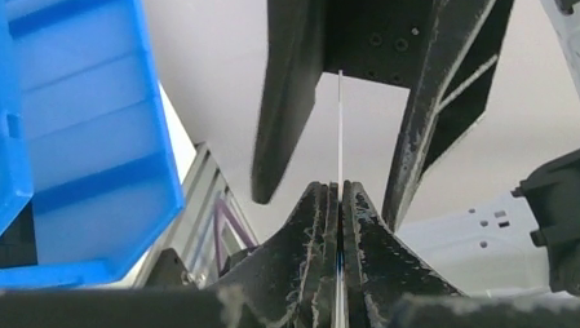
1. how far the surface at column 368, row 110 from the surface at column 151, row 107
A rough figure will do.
38 cm
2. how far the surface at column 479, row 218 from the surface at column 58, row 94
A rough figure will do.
32 cm
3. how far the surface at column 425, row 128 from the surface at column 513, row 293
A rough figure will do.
30 cm
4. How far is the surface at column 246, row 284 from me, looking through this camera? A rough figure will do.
8 cm
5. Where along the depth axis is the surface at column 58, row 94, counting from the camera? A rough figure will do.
41 cm
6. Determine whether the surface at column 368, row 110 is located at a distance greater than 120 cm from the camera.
no
